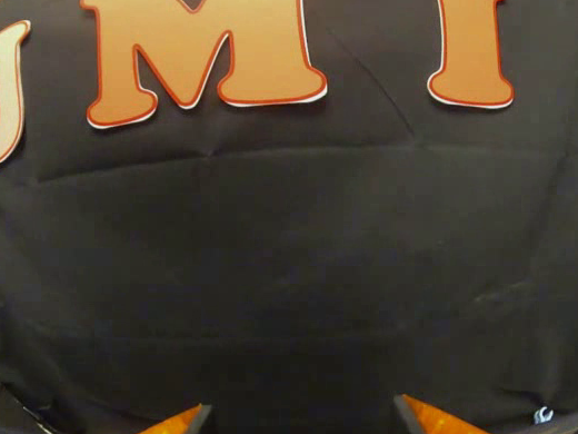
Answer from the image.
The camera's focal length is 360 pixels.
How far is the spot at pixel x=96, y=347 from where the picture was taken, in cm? ~67.9 centimetres
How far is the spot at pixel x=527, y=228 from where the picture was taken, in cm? ~60.5 centimetres
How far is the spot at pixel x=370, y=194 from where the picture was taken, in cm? ~58.3 centimetres
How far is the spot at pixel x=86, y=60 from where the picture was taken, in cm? ~48.2 centimetres
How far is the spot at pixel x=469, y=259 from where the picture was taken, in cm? ~62.6 centimetres
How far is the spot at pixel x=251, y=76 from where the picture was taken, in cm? ~51.4 centimetres
